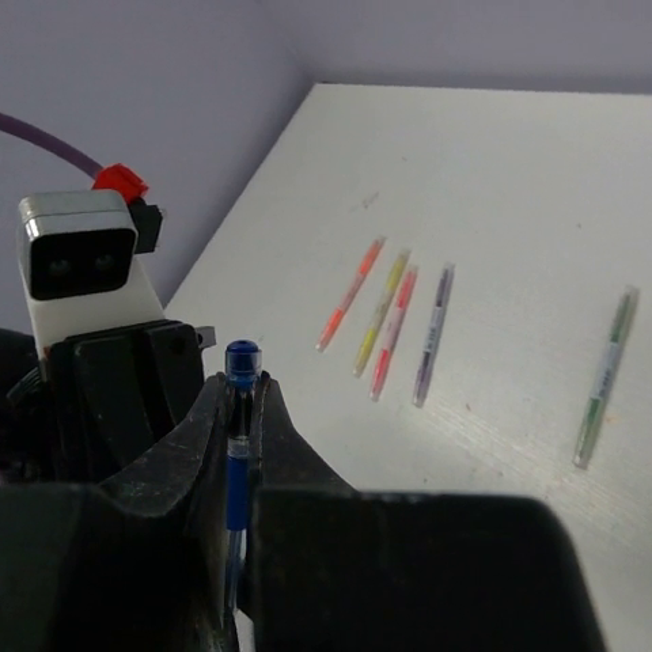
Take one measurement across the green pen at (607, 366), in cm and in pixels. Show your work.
True size ≈ 15.6 cm
Opposite edges: (578, 467), (632, 286)
Apparent size = √((632 - 578)² + (467 - 286)²) = 189 px
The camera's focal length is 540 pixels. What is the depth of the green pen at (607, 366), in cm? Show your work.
Depth = focal length × true size / apparent size = 540 × 15.6 / 189 = 44.6 cm
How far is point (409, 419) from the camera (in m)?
0.506
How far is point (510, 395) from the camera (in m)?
0.458
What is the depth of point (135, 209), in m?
0.227
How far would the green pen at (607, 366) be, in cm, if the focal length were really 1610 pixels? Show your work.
Depth = focal length × true size / apparent size = 1610 × 15.6 / 189 = 132.9 cm
